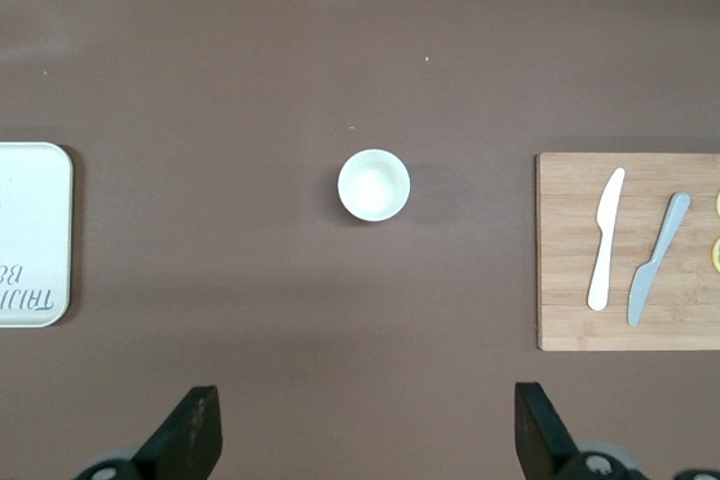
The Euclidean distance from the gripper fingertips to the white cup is 0.403 m.
